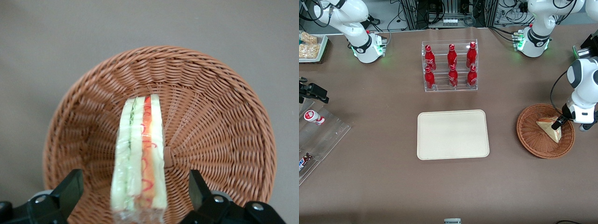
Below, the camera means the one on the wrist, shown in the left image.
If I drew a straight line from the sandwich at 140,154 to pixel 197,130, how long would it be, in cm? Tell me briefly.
The sandwich at 140,154 and pixel 197,130 are 11.9 cm apart.
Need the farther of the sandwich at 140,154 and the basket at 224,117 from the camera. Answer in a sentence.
Of the sandwich at 140,154 and the basket at 224,117, the one farther from the camera is the basket.
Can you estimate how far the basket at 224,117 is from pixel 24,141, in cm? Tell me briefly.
From pixel 24,141 to the basket at 224,117 it is 30.0 cm.
